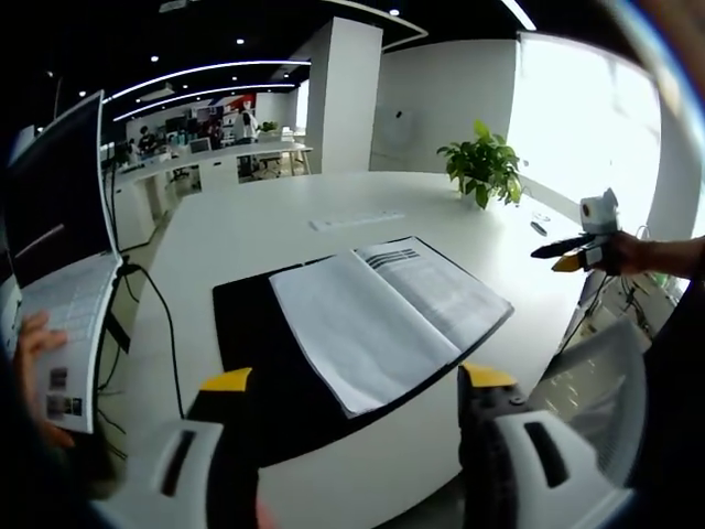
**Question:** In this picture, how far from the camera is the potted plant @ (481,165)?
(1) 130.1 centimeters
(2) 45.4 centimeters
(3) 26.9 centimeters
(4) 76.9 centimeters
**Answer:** 4

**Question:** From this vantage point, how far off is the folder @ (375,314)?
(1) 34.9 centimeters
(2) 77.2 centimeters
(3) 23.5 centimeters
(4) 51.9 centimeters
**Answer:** 1

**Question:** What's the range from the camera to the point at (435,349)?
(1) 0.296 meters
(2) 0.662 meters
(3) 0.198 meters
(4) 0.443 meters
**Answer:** 1

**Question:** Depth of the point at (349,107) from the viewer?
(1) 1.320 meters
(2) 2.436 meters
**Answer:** 2

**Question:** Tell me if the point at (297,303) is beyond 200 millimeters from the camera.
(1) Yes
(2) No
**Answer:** 1

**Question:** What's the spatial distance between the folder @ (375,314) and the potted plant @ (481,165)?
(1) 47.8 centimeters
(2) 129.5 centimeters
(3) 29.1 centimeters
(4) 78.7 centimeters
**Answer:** 4

